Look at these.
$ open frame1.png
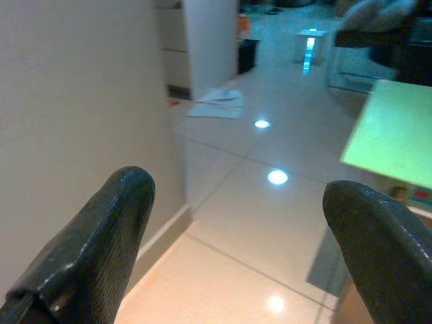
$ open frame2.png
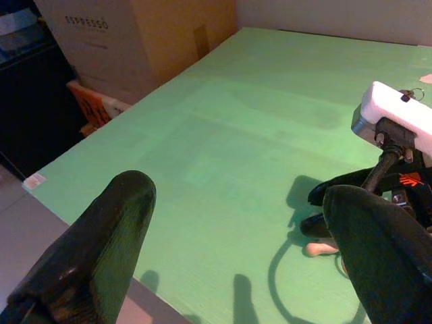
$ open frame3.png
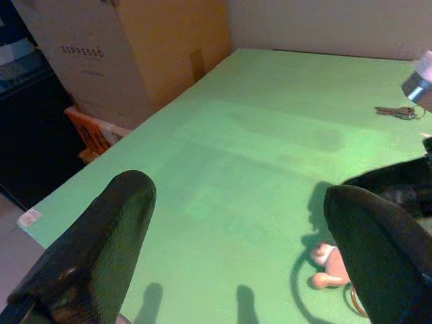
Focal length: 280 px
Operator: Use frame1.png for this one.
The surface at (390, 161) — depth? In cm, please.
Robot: About 42.3cm
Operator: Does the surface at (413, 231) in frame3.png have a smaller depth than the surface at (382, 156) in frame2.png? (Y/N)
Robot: Y
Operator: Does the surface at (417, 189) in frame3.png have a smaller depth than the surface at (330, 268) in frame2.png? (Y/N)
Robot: Y
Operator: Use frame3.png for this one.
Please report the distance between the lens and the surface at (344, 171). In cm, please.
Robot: About 32.9cm
